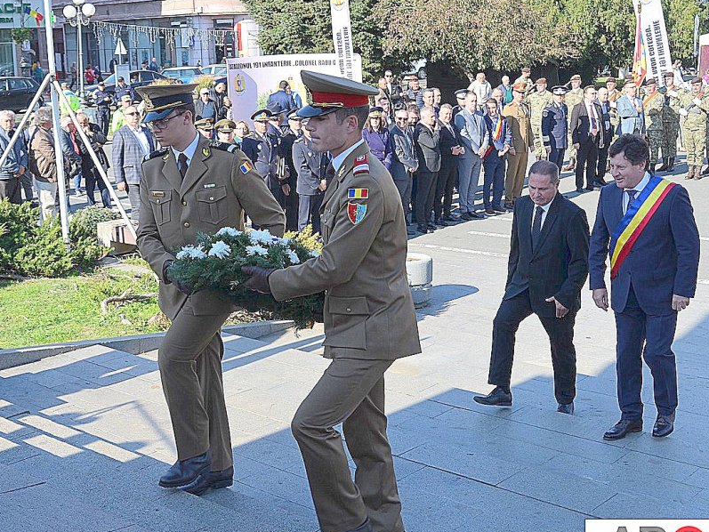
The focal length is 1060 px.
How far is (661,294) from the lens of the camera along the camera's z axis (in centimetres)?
684

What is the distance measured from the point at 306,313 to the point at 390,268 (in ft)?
1.60

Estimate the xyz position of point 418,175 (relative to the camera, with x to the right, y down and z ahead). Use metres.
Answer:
(0.99, -1.40, 16.43)

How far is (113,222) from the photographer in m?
13.3

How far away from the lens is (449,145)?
16961mm

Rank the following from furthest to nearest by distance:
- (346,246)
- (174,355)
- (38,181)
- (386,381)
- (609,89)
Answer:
1. (609,89)
2. (38,181)
3. (386,381)
4. (174,355)
5. (346,246)

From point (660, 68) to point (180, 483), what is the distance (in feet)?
69.6

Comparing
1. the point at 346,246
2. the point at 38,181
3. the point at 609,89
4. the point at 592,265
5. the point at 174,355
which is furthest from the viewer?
the point at 609,89

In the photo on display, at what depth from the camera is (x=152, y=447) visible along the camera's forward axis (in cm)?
676

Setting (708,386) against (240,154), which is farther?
(708,386)

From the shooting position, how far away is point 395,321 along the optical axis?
4.60 metres

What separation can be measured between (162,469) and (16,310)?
542 cm

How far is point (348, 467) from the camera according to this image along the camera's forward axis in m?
4.62

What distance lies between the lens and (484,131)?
57.9 ft

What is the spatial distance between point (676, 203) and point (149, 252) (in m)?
3.39

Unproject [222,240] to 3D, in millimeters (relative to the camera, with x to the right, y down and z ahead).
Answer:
(-629, -121, 5033)

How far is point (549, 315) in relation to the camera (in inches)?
298

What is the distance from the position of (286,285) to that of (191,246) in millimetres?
792

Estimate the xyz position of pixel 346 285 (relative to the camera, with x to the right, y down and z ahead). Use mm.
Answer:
(-35, 83, 4579)

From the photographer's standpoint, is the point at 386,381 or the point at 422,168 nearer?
the point at 386,381

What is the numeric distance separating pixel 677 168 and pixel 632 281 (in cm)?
1769

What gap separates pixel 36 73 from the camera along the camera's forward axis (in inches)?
1758
